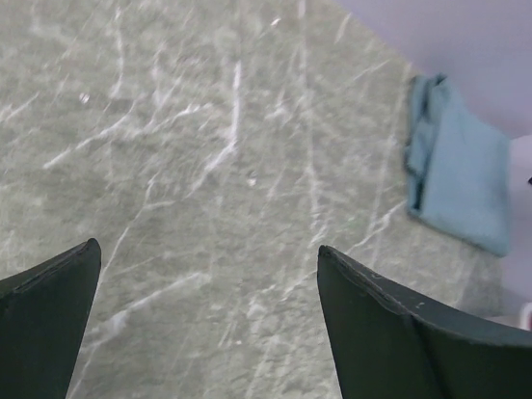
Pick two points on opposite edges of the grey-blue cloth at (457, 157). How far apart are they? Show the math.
Actual span ≈ 23.1 cm
Endpoints: (457, 92), (457, 236)
Apparent span = 236 - 92 = 144 px
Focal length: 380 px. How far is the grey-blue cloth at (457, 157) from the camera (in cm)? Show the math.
Depth = focal length · actual span / apparent span = 380 · 23.1 / 144 = 61.0 cm
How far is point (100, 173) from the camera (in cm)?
30.2
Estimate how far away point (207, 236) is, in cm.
35.1
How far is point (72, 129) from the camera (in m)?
0.29
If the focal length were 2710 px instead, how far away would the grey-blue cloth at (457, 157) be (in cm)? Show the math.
Depth = focal length · actual span / apparent span = 2710 · 23.1 / 144 = 434.7 cm
